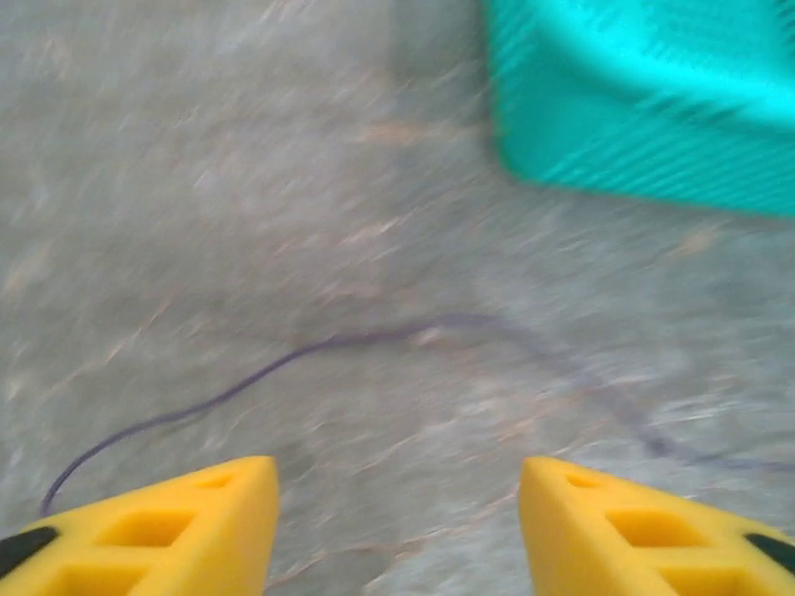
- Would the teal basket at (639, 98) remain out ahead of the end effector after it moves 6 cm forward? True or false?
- true
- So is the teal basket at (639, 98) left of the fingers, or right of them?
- right
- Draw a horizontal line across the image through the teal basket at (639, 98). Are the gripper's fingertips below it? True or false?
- true
